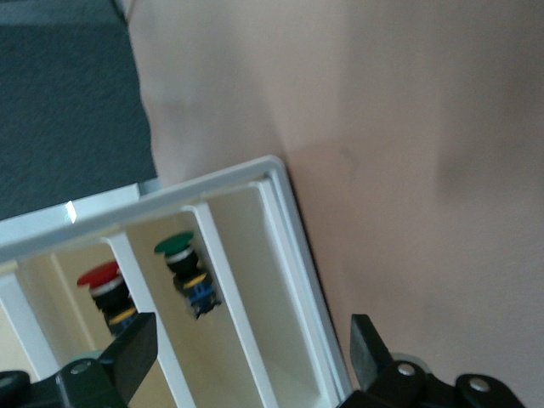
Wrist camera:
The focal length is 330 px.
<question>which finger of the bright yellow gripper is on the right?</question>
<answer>gripper's black, not yellow</answer>
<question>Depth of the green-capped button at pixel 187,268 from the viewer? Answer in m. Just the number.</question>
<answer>0.311</answer>
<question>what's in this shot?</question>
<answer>A pale divided tray holding a red-capped and a green-capped push button sits on a plain tan surface, with black gripper fingers at the bottom and a dark textured panel at top left.</answer>
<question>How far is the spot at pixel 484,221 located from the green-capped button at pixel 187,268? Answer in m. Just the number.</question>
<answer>0.243</answer>
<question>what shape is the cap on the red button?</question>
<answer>It's a round, mushroom-like disc.</answer>
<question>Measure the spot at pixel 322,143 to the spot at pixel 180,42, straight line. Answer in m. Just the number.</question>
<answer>0.266</answer>
